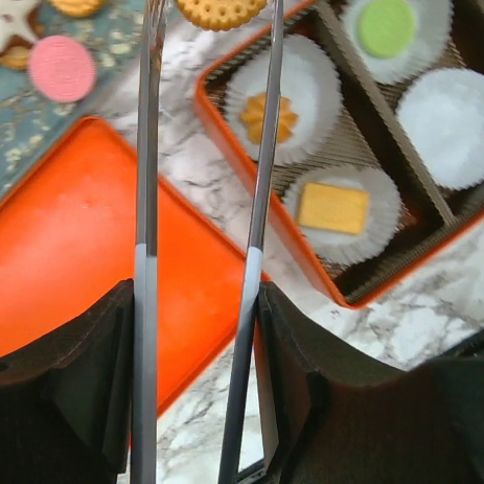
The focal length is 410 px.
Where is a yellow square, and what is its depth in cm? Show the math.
Pixel: (328, 207)
Opposite edges: (330, 229), (336, 187)
Span in pixels = sqrt((336 - 330)**2 + (229 - 187)**2) = 42 px
True span ~ 3.4 cm
Distance from the camera = focal length * true span / span in pixels = 410 * 3.4 / 42 = 33.2 cm
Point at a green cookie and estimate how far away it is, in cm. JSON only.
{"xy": [386, 24], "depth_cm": 31.7}
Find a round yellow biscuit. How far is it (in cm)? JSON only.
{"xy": [214, 5], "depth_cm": 16.5}
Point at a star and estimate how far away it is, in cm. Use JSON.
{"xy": [5, 13], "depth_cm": 26.3}
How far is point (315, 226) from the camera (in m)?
0.326
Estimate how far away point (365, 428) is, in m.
0.049
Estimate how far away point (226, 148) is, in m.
0.301
